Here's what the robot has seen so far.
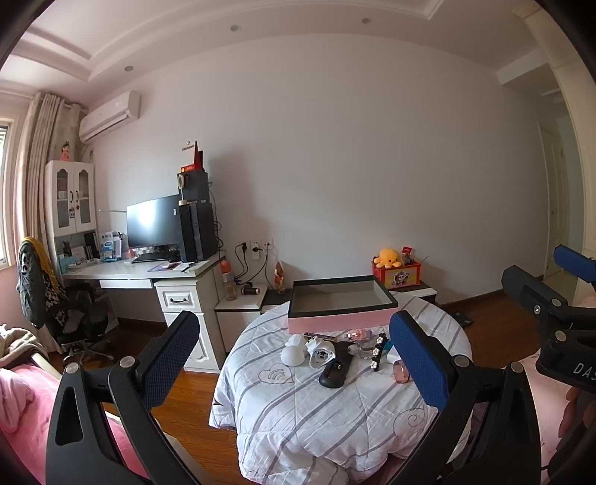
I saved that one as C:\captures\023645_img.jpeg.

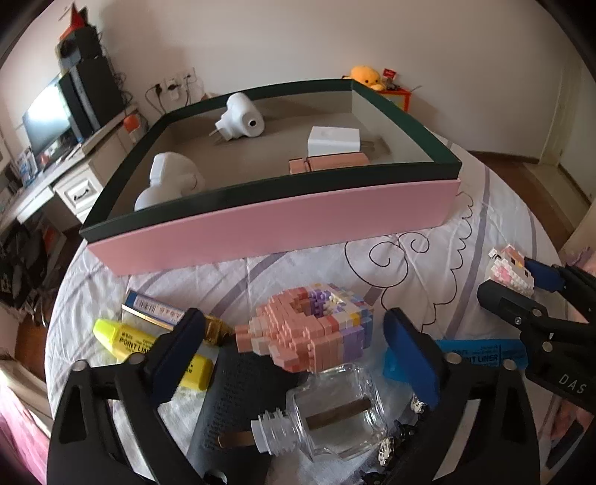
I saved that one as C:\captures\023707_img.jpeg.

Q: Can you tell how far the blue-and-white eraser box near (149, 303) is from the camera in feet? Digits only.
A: 0.4
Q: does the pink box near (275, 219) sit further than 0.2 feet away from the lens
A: yes
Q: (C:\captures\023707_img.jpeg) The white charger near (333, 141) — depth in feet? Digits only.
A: 0.6
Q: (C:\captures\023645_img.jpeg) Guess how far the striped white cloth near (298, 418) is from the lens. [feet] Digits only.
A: 0.9
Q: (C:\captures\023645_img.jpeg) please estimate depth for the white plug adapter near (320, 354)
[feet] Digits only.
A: 1.4
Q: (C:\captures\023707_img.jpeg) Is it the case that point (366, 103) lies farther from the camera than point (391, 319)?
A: yes
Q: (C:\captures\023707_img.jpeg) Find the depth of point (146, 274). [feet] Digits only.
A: 0.5
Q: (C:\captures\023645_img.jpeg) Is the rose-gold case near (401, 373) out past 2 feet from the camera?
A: no
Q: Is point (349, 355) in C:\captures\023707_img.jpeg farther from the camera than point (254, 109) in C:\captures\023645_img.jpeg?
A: no
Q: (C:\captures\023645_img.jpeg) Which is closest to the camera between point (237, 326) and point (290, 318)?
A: point (290, 318)
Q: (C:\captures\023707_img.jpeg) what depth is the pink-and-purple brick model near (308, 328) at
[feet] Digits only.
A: 0.3
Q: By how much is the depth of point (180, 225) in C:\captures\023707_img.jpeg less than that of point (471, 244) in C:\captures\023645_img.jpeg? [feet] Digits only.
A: 4.8
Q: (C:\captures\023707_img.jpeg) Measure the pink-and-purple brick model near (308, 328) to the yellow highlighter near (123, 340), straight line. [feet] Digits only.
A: 0.4
